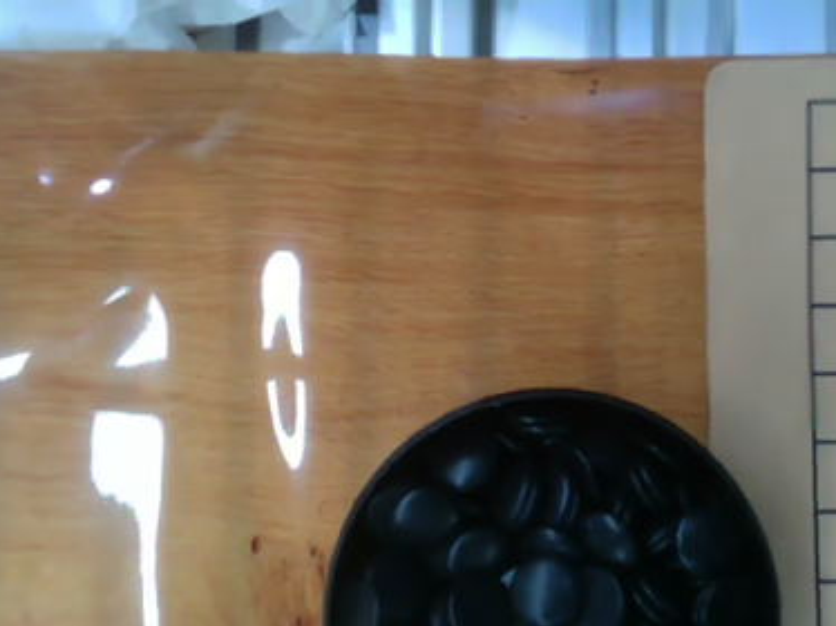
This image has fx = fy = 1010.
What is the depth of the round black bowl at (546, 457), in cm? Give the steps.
Actual span ≈ 12.5 cm
Edges: (341, 540), (772, 559)
Apparent span = sqrt((772 - 341)^2 + (559 - 540)^2) = 431 px
Depth = focal length * actual span / apparent span = 1010 * 12.5 / 431 = 29.3 cm
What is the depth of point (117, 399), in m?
0.33
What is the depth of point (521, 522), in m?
0.30
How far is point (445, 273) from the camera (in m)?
0.34
